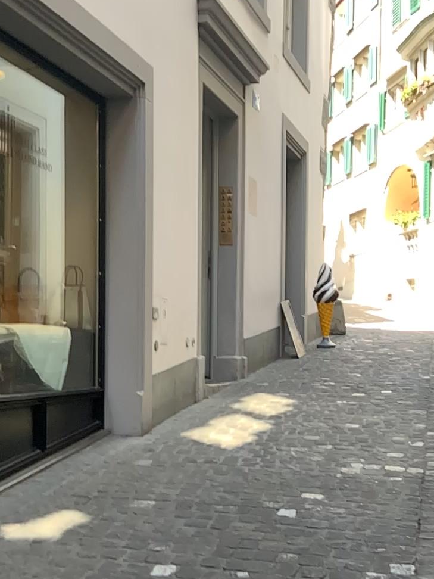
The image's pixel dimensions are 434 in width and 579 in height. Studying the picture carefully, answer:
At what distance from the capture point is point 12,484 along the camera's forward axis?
4.65m

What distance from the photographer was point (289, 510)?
13.8 feet

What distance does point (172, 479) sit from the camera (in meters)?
4.76

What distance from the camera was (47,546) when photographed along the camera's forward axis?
3.74 meters
